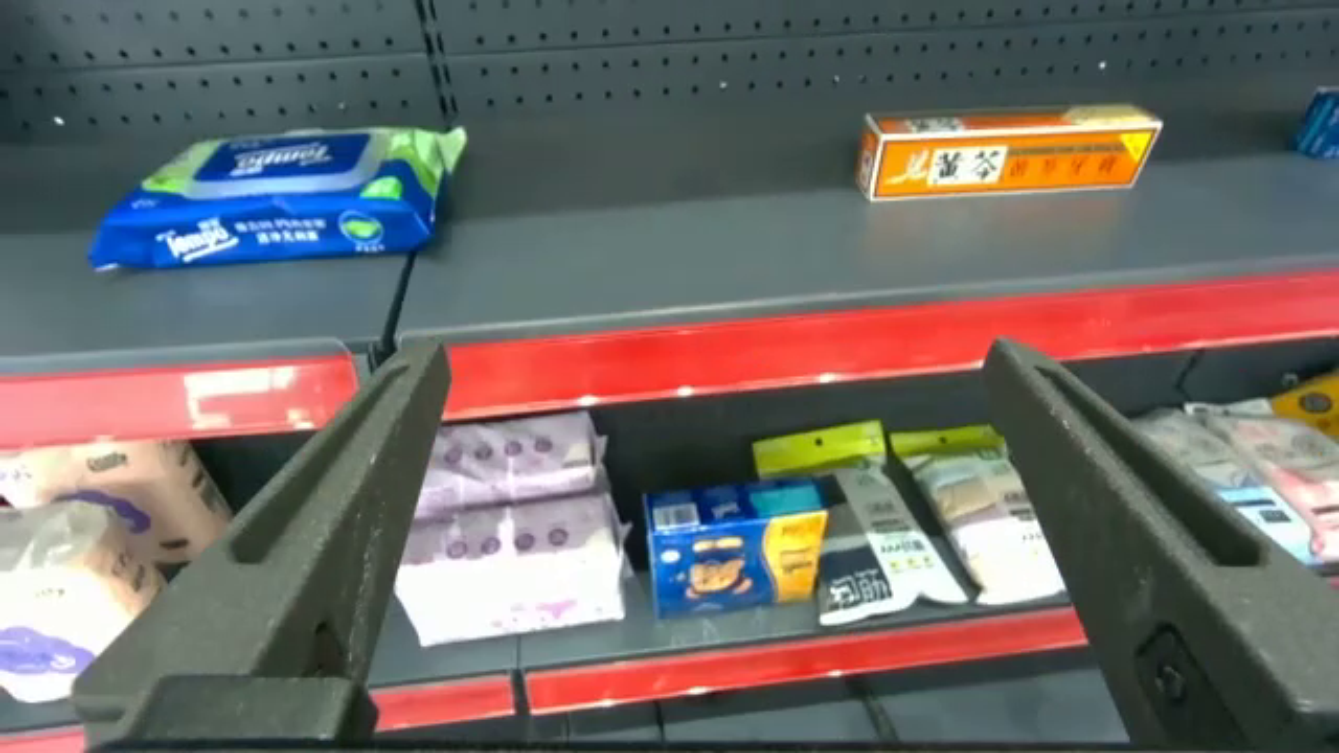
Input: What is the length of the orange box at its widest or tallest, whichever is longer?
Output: 194 mm.
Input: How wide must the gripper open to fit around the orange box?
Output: 51 mm.
